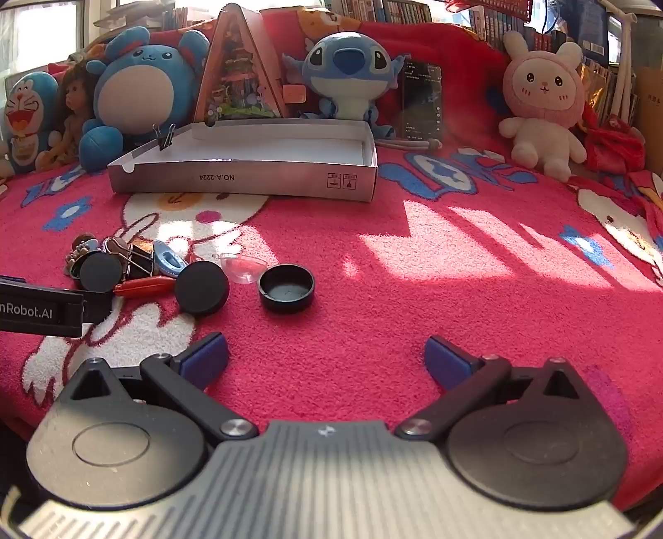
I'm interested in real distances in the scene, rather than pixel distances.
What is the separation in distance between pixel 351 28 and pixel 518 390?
0.618 meters

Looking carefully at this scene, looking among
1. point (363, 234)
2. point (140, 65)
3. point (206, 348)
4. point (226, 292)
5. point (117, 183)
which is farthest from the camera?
point (140, 65)

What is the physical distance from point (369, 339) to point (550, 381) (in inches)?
3.95

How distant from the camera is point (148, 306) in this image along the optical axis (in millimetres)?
165

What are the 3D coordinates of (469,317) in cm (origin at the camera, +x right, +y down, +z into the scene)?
(8.6, 3.2, 17.0)

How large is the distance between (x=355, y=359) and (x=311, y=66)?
454 millimetres

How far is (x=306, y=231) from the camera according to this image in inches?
9.52

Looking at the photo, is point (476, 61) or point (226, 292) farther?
point (476, 61)

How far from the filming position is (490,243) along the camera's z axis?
0.236m

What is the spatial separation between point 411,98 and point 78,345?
1.902 ft

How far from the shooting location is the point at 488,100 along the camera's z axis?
1.605ft

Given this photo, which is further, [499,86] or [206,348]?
[499,86]

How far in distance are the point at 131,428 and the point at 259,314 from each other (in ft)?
0.407

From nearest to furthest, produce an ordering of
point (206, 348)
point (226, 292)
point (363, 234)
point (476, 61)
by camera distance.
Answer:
point (206, 348), point (226, 292), point (363, 234), point (476, 61)

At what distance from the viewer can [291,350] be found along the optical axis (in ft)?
0.499

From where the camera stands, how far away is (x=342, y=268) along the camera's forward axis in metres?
0.207

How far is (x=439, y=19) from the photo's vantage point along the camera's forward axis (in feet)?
1.560

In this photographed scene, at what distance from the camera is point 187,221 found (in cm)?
24.8

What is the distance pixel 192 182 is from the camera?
0.283 metres

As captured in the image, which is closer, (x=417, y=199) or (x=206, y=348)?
(x=206, y=348)

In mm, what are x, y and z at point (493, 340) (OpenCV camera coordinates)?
(95, 44, 155)

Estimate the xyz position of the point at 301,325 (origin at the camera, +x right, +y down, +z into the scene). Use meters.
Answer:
(-0.014, 0.034, 0.166)

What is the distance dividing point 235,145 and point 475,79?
465 mm
